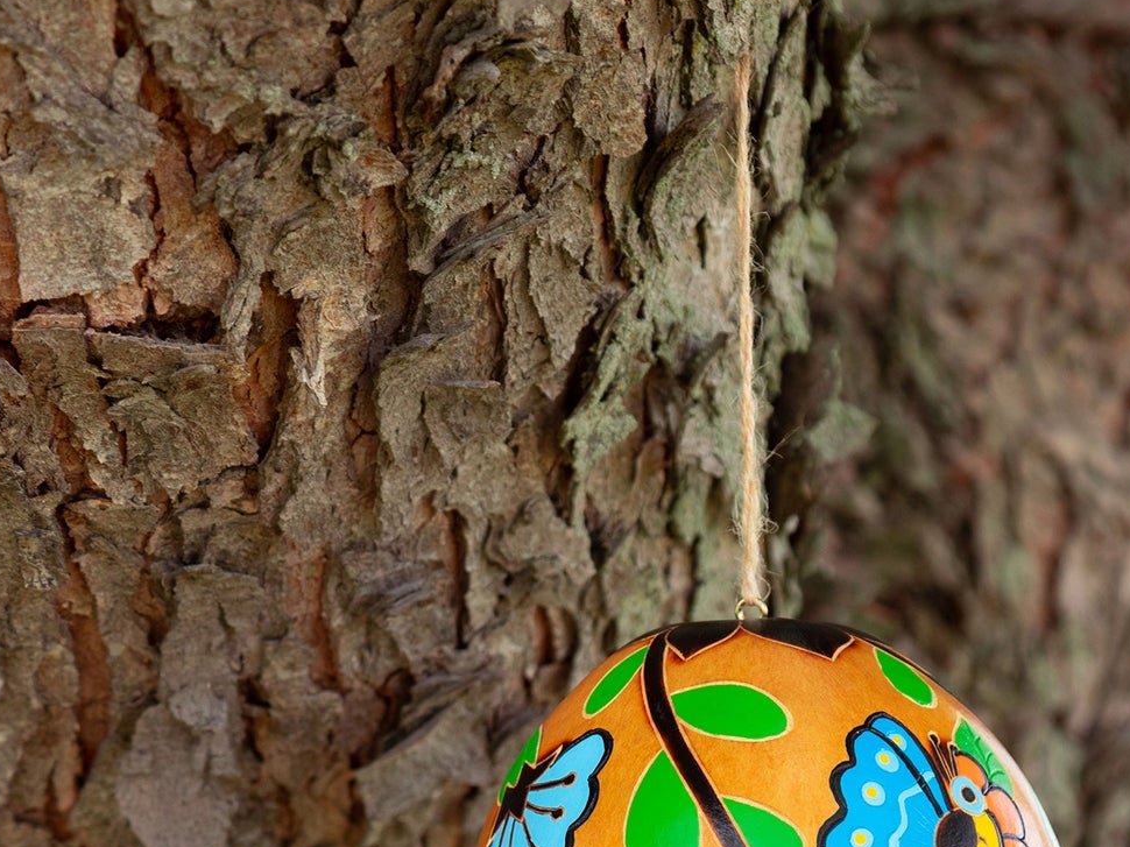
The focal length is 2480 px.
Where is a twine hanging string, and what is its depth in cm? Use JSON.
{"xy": [748, 407], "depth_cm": 47.9}
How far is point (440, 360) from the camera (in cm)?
48.5
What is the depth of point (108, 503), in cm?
48.2
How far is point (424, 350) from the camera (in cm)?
48.0
